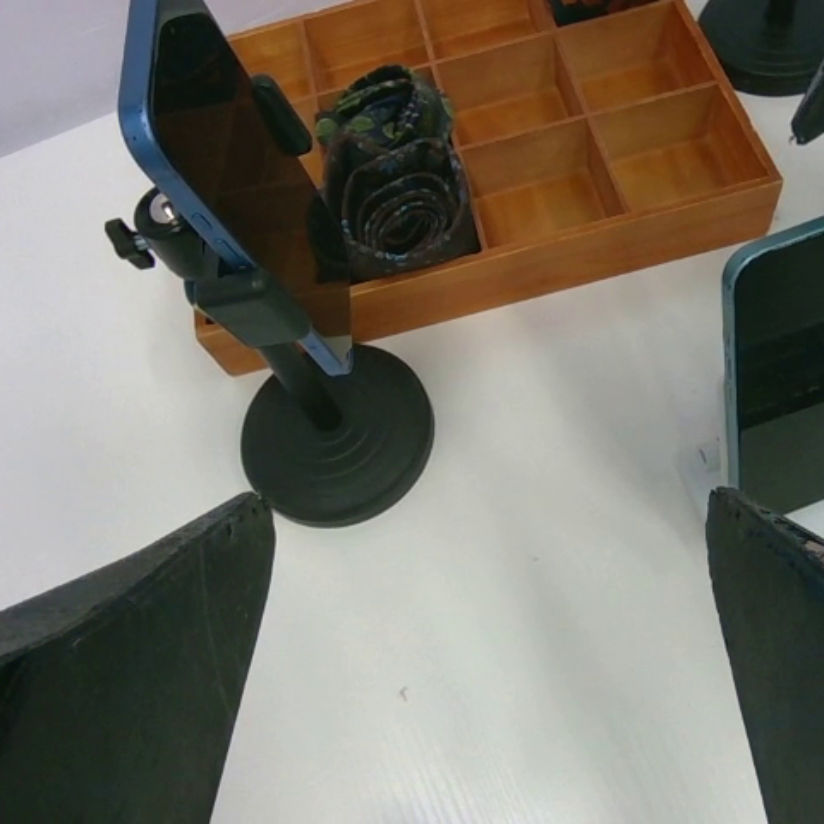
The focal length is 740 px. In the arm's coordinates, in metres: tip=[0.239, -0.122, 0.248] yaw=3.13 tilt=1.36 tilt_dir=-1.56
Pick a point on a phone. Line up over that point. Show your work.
Phone: pixel (816, 278)
Going straight down, the gripper lands at: (559, 678)
Offset right in the image ≈ 0.103 m
Offset up in the image ≈ 0.104 m
Image right, in the arm's axes = (cos(yaw), sin(yaw)) = (cos(3.13), sin(3.13)) = (-1.000, 0.012)
Image up, in the arm's axes = (-sin(yaw), cos(yaw)) = (-0.012, -1.000)
Move = offset right · image right + offset up · image up = 0.103 · (-1.000, 0.012) + 0.104 · (-0.012, -1.000) = (-0.104, -0.103) m
Target = tip + move = (0.239, -0.122) + (-0.104, -0.103) = (0.135, -0.225) m
Length of the move = √((-0.104)² + (-0.103)²) = 0.146 m
Already lined up (within 0.02 m)? 0.146 ≥ 0.02, so no
